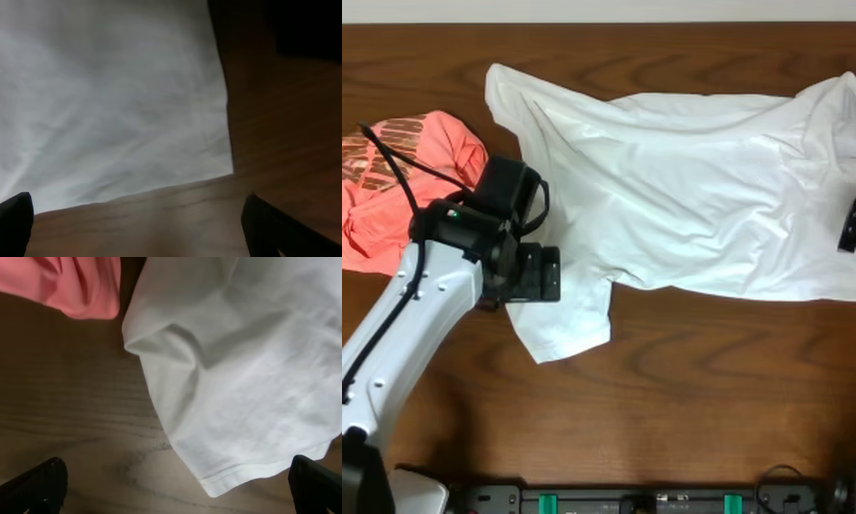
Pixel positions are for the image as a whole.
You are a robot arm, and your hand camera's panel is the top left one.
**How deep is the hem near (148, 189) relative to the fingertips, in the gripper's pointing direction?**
around 6.8 centimetres

